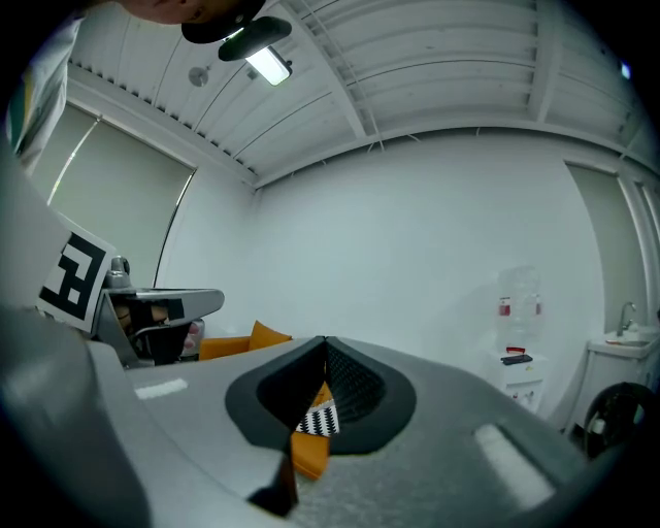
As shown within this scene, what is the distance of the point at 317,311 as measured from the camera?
1277 mm

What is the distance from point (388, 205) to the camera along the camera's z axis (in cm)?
120.0

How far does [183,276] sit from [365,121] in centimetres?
261.7

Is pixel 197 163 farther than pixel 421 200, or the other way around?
pixel 197 163

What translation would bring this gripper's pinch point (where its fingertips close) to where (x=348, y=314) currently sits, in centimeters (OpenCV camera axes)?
(15.7, 34.1, 103.1)

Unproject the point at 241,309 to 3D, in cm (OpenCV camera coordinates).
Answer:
(-109.8, 61.3, 179.5)

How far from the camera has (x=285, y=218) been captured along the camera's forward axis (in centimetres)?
182.5

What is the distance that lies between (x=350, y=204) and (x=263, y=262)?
1196mm

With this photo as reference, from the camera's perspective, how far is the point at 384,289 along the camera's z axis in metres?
1.06

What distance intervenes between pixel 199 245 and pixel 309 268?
147.8 cm

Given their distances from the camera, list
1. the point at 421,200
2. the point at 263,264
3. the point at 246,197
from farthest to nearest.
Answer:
the point at 246,197 > the point at 263,264 > the point at 421,200

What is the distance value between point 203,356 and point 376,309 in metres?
1.49

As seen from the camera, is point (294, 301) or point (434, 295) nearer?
point (434, 295)

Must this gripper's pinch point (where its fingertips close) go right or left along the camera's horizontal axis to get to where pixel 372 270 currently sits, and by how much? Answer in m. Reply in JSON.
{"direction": "right", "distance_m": 0.340}

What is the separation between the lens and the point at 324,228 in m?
1.48

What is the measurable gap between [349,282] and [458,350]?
34.89 inches

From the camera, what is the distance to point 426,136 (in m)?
1.15

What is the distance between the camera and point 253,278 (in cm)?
182.5

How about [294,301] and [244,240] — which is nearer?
[294,301]

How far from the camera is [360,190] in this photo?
1.38 meters

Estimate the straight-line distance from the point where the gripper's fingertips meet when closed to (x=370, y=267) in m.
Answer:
1.09

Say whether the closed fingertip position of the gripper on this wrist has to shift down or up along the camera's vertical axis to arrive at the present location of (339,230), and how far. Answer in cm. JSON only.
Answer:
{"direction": "up", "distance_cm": 33.5}

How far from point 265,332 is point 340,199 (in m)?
1.44

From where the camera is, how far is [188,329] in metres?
0.13

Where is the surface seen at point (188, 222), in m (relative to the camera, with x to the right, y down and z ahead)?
(-1.717, -0.487, 1.504)

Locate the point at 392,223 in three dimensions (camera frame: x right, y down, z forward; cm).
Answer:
(50.2, -30.2, 114.8)

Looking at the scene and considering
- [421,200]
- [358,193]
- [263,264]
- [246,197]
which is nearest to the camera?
[421,200]
